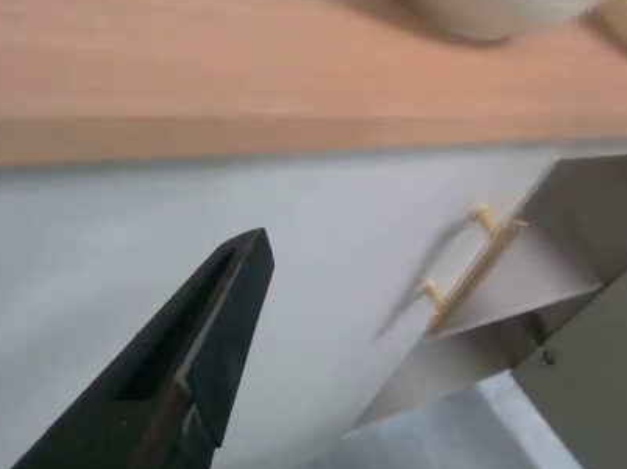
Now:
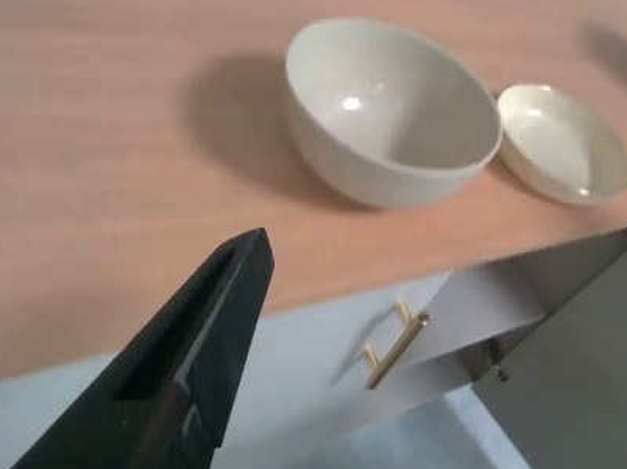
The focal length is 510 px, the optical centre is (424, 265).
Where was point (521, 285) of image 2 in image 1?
[574, 249]
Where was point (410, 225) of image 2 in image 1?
[518, 69]
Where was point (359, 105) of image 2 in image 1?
out of view
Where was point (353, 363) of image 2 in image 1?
[410, 303]
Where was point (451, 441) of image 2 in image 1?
[485, 436]
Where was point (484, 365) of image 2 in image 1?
[527, 347]
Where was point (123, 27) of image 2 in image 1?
out of view
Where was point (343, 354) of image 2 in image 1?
[403, 282]
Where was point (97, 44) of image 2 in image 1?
out of view
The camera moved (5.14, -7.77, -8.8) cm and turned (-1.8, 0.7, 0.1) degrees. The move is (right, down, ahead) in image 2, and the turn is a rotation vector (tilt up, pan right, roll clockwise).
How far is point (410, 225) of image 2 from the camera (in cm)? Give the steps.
Match in image 1: (518, 69)
Lens distortion: small
With the camera's turn undone = (518, 69) rotated by (1.8, -0.7, -0.1) degrees = (512, 51)
Parallax in y = 51 - 225 = -174 px
Pixels from centre = 51 - 265 = -214 px
Depth = (focal length * move down - pixels from centre * move ahead) / parallax = (510 * (-7.77) - (-214) * (-8.8)) / (-174) = (-3962.7 - 1883.2) / (-174) = -5845.9 / (-174) = 33.6 cm
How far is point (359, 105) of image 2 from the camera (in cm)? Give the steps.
Match in image 1: out of view, so can't triangulate
Depth by eye: about 36.2 cm
